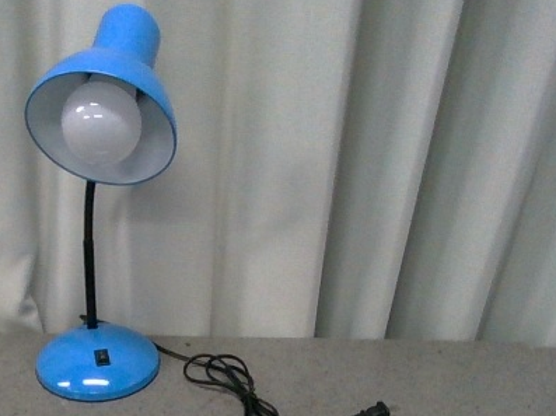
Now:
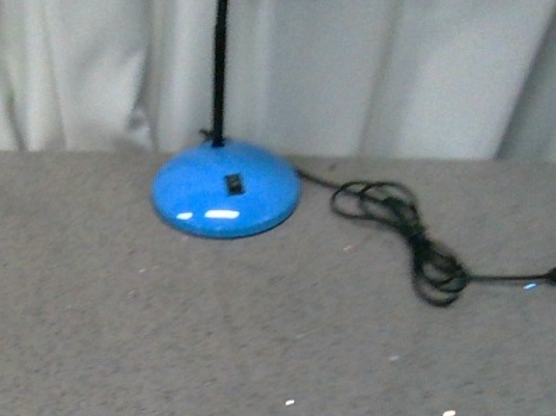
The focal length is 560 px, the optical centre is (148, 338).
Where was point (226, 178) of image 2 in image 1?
[95, 352]
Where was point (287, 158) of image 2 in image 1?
[150, 338]
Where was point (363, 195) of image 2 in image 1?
[209, 365]
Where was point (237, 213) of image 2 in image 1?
[107, 381]
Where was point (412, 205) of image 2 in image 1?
[245, 372]
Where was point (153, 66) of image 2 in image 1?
[40, 266]
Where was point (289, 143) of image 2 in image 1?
[153, 326]
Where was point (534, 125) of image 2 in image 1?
[337, 313]
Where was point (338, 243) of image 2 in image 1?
[188, 403]
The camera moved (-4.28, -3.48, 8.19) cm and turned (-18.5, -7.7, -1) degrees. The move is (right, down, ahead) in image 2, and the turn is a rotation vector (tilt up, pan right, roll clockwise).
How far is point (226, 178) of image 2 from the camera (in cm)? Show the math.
Match in image 1: (95, 352)
Lens distortion: small
Without the rotation = (95, 352) rotated by (18.5, 7.7, 1) degrees = (172, 166)
Shift in x = 172 − 226 = -54 px
Pixels from centre = 172 − 148 = 24 px
Depth = (focal length × move right − pixels from centre × move ahead) ÷ shift = (560 × (-4.28) − 24 × 8.19) ÷ (-54) = (-2396.8 − 196.56) ÷ (-54) = -2593.36 ÷ (-54) = 48.0 cm
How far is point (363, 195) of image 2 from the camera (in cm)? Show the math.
Match in image 1: (209, 365)
Lens distortion: small
Without the rotation = (209, 365) rotated by (18.5, 7.7, 1) degrees = (292, 180)
Shift in x = 292 − 363 = -71 px
Pixels from centre = 292 − 148 = 144 px
Depth = (focal length × move right − pixels from centre × move ahead) ÷ shift = (560 × (-4.28) − 144 × 8.19) ÷ (-71) = (-2396.8 − 1179.36) ÷ (-71) = -3576.16 ÷ (-71) = 50.4 cm
